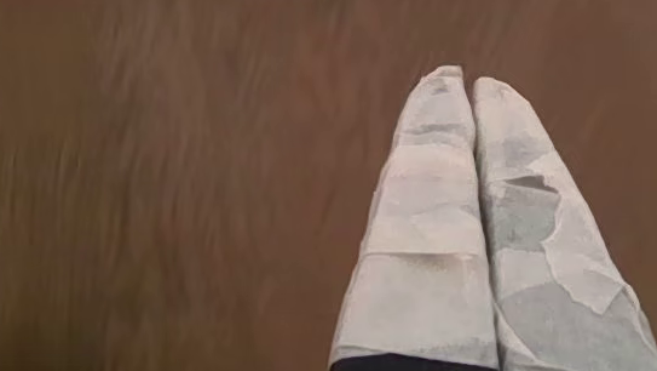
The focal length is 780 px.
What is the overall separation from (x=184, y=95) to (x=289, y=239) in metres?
0.174

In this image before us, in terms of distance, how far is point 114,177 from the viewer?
0.757 meters

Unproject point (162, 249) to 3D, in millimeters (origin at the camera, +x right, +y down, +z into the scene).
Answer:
(-154, 58, 753)

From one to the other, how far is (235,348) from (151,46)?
11.86 inches

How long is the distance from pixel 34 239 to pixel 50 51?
0.179 meters

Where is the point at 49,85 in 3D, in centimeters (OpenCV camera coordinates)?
(-26.4, -9.6, 76.1)

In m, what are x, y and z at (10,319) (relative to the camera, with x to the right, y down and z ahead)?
(-0.284, 0.119, 0.734)

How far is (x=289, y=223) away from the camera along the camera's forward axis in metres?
0.768

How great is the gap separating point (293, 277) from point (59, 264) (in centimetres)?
21.4

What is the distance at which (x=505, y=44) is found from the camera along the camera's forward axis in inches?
32.01

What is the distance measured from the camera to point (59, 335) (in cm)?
73.6

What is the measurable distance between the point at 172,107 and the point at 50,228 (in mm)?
158

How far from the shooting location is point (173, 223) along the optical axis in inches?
29.81

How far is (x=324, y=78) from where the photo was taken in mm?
788

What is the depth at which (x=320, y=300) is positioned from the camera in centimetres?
76.2

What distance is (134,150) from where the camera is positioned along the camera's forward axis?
76.1 cm

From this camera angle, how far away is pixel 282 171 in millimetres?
773

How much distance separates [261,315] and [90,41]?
311mm
